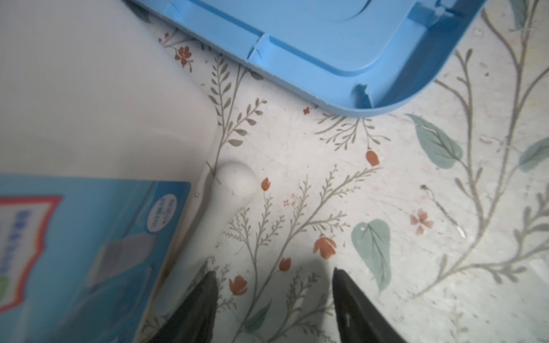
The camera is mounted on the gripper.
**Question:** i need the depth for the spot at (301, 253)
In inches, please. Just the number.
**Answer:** 4.2

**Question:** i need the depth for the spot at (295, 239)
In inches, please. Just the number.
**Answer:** 4.3

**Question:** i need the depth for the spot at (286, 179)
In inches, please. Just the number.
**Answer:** 4.5

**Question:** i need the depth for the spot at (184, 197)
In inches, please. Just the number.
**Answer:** 4.3

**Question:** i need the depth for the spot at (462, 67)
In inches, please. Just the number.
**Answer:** 3.9

